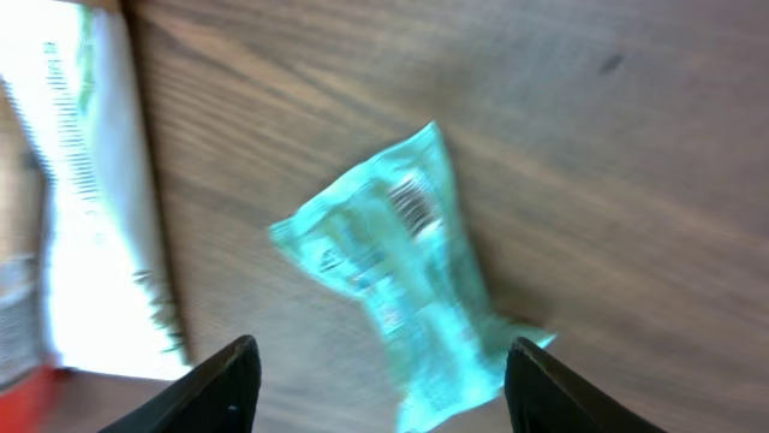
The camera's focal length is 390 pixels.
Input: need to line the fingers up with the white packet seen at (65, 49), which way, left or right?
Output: left
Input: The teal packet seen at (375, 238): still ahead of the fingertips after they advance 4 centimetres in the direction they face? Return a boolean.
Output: True
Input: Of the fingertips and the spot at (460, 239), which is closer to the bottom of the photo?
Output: The fingertips
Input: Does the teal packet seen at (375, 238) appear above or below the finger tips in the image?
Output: Above
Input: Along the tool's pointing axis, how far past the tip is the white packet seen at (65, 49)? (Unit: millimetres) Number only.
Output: 87
